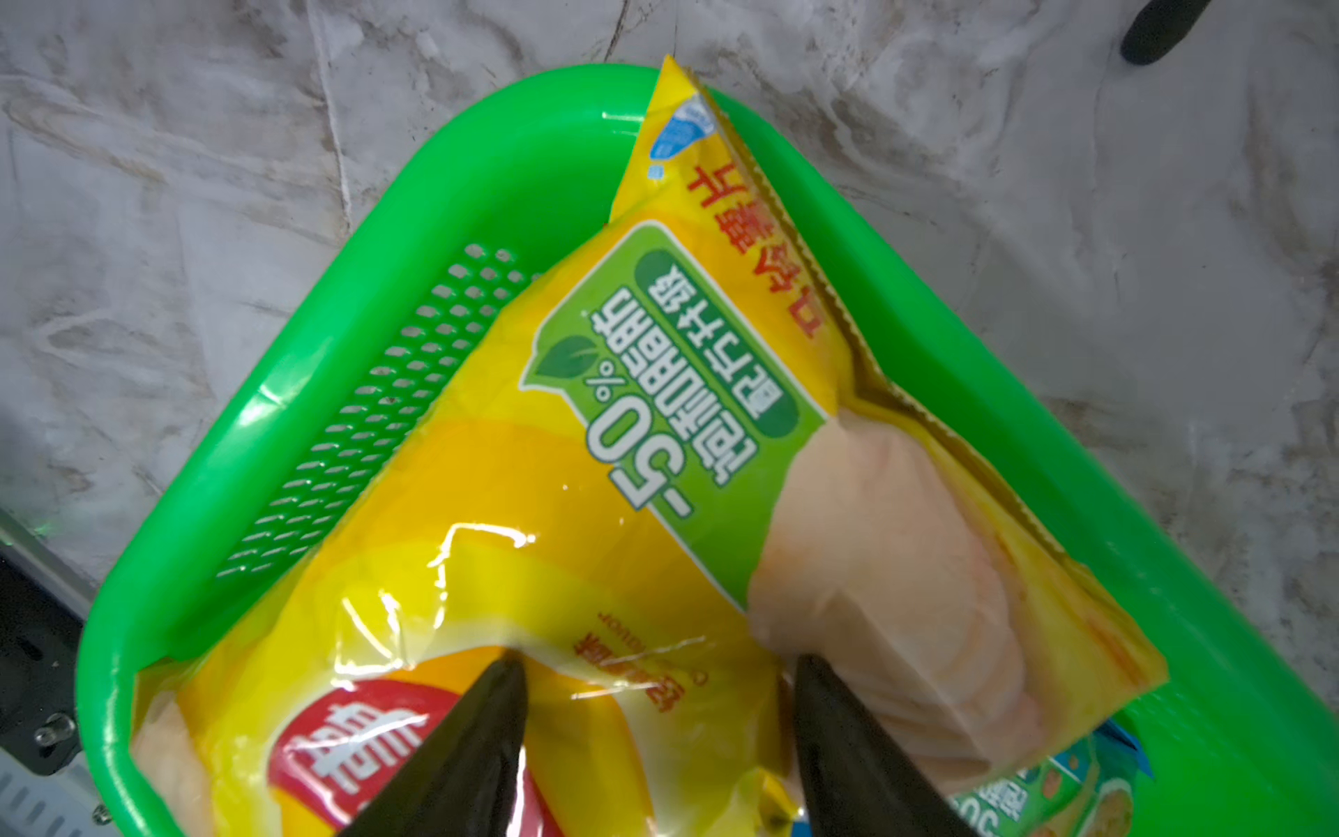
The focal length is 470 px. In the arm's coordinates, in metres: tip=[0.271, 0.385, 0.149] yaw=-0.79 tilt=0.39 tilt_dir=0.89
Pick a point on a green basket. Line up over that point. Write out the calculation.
Green basket: pixel (504, 193)
Going straight down, the gripper lands at: (662, 683)
Offset right in the image ≈ -0.044 m
Offset up in the image ≈ 0.102 m
Image right, in the arm's axes = (cos(yaw), sin(yaw)) = (cos(-0.79), sin(-0.79)) = (0.704, -0.710)
Image up, in the arm's axes = (-sin(yaw), cos(yaw)) = (0.710, 0.704)
Move = offset right × image right + offset up × image up = -0.044 × (0.704, -0.710) + 0.102 × (0.710, 0.704) = (0.041, 0.103) m
New position = tip + move = (0.271, 0.385) + (0.041, 0.103) = (0.312, 0.488) m
Distance to move = √(0.041² + 0.103²) = 0.111 m
Already lined up (within 0.02 m)? 0.111 ≥ 0.02, so no
